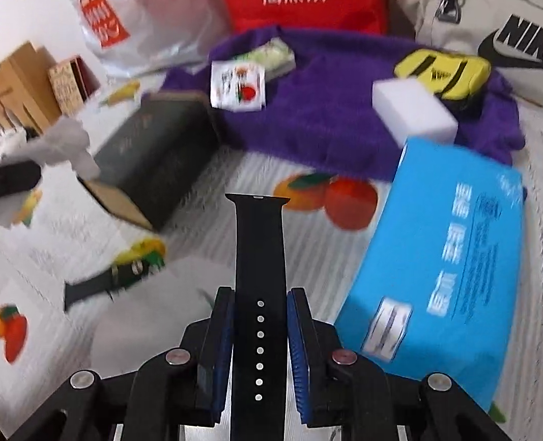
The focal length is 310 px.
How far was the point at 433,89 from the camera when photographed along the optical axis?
0.866ft

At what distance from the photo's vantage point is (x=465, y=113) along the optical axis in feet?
0.830

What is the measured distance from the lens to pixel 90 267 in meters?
0.250

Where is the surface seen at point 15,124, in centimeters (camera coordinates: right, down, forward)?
(-108.0, -40.6, 94.7)

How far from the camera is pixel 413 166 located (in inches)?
6.87

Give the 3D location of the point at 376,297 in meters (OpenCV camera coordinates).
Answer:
(0.048, 0.035, 0.135)

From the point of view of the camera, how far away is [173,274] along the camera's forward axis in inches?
8.44

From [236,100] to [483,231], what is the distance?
0.906ft

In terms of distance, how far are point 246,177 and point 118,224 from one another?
0.429 ft

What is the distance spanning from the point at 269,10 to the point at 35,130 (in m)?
1.038

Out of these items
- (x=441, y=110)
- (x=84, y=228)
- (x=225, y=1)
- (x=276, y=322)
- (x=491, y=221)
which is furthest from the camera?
(x=225, y=1)

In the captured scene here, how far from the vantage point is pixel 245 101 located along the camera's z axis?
1.062 feet

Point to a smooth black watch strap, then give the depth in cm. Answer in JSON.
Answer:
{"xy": [260, 258], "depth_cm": 13.4}

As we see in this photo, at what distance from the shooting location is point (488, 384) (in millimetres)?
99

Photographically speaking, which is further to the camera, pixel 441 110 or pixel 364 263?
pixel 441 110

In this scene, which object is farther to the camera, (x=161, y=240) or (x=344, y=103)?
(x=344, y=103)

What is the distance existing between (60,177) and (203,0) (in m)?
0.339

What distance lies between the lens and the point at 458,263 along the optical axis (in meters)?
0.131
